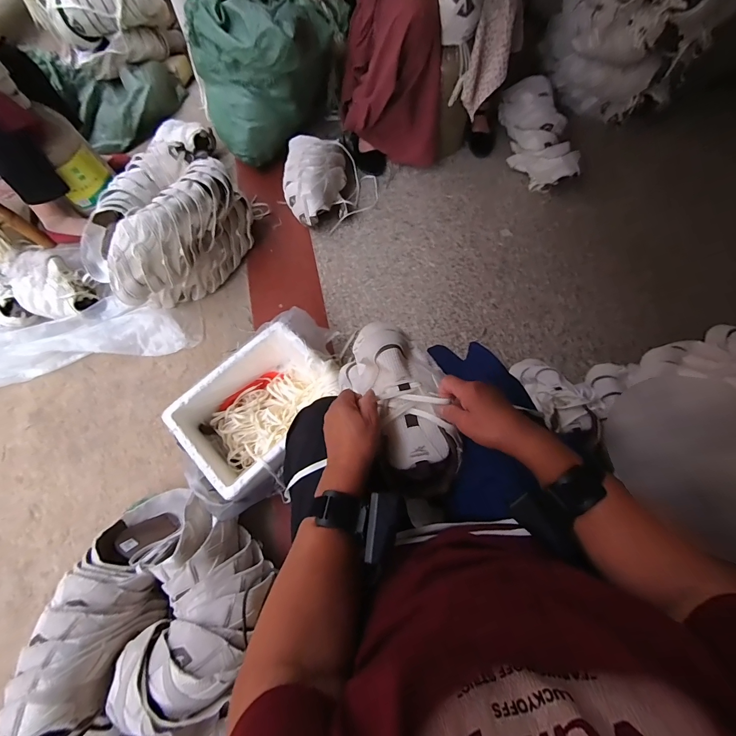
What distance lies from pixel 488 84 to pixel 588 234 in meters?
0.545

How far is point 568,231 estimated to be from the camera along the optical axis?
3.731 ft

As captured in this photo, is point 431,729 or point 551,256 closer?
point 431,729

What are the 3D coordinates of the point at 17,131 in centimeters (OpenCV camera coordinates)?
(-96.4, -64.9, 96.8)

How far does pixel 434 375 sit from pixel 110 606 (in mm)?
712

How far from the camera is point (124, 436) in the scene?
3.190 ft

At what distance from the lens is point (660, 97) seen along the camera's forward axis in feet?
3.996

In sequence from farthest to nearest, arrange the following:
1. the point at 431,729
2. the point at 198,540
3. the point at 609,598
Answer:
the point at 198,540
the point at 609,598
the point at 431,729

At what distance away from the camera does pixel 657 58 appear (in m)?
1.123

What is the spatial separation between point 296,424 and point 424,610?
30.4 centimetres

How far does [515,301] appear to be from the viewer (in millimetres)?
1043

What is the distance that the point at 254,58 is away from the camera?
3.078 feet

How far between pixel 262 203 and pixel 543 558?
1190mm

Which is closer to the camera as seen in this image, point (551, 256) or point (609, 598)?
point (609, 598)

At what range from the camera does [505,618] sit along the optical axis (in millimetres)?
278

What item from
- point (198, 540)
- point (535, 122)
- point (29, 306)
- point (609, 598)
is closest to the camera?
point (609, 598)

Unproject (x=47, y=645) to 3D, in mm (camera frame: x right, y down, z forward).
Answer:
(-526, 454, 577)

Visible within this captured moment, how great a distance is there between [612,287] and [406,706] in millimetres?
1150

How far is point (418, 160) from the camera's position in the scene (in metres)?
1.202

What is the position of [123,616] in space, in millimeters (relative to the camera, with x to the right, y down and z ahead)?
(-453, 460, 652)

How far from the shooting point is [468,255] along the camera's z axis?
111.1cm

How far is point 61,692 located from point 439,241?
1.295 meters
